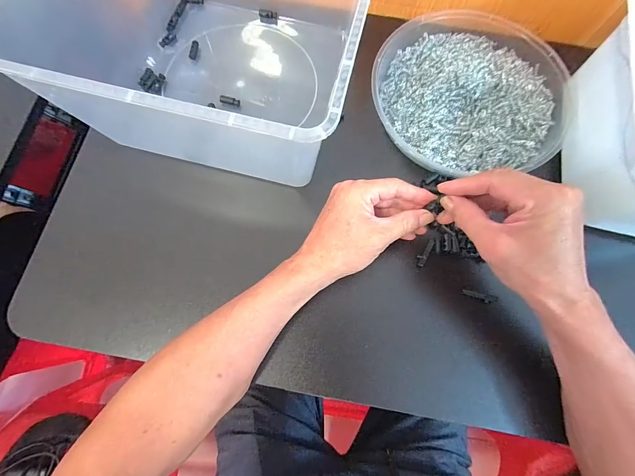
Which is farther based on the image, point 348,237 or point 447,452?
point 447,452

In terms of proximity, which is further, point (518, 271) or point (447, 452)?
point (447, 452)

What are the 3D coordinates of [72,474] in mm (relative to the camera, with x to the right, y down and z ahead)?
(-174, 169, 214)

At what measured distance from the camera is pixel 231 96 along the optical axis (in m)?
0.379

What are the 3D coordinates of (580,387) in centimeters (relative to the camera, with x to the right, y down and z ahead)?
(21.5, 12.2, 24.2)

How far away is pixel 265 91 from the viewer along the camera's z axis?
388mm

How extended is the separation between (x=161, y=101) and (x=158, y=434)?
0.249m

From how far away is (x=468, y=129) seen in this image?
0.347 m

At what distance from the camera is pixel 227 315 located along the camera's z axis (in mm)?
261

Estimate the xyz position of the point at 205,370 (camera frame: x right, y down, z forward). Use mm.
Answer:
(-91, 108, 244)

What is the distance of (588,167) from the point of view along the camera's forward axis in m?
0.313

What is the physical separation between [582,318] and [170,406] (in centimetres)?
32.1

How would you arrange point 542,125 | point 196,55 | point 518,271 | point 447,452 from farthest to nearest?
1. point 447,452
2. point 196,55
3. point 542,125
4. point 518,271

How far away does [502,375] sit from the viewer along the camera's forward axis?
0.322 metres

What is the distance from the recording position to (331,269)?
265 mm

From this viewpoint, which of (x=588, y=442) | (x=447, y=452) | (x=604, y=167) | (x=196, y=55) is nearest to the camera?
(x=588, y=442)

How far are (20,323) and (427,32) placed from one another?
0.585 m

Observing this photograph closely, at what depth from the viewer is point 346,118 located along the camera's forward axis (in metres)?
0.377

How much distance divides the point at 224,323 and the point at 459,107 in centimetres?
34.9

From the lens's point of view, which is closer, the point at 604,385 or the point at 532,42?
the point at 604,385

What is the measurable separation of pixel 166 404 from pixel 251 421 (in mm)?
246

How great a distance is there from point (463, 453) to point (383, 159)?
1.494 ft

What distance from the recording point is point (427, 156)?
1.113 feet
